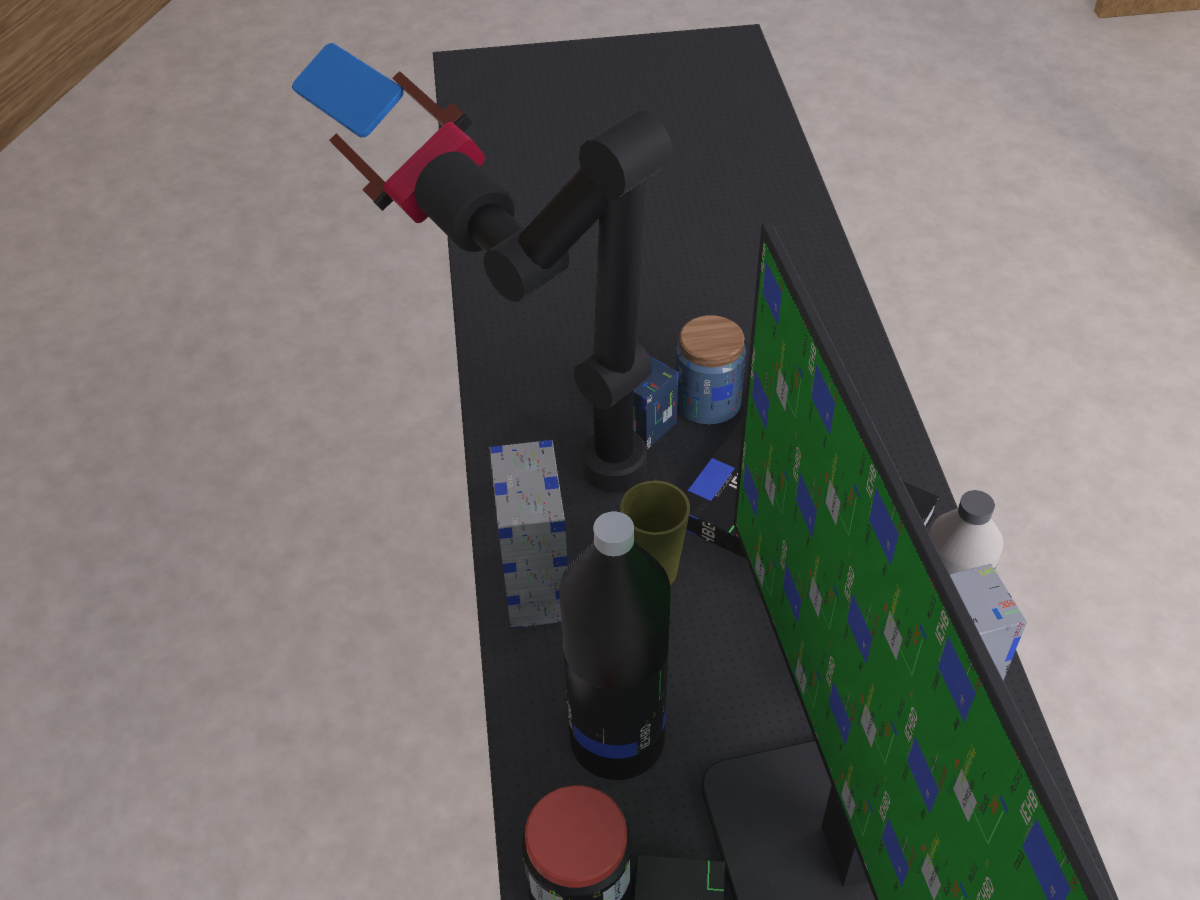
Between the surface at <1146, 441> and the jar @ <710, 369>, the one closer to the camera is the jar @ <710, 369>.
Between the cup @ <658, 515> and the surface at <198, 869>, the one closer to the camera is the cup @ <658, 515>.
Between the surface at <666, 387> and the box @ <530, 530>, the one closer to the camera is the box @ <530, 530>.
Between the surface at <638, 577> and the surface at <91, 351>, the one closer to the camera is the surface at <638, 577>.
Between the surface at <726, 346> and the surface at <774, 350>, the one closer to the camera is the surface at <774, 350>.
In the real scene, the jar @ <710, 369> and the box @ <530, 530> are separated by 0.33 metres, point to point.
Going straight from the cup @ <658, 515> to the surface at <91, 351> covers 2.00 metres.
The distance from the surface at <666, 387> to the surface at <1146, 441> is 1.63 metres.
